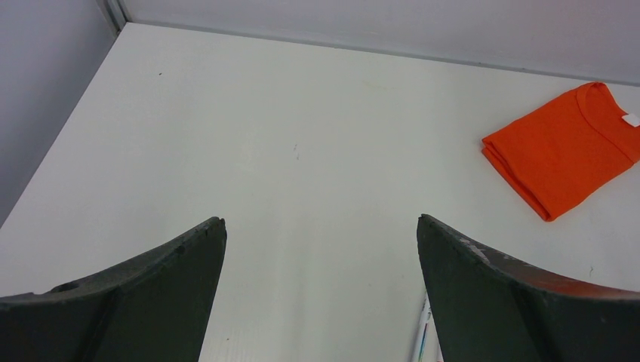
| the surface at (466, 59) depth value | 64.0 cm |
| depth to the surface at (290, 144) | 47.8 cm |
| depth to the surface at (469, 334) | 9.6 cm |
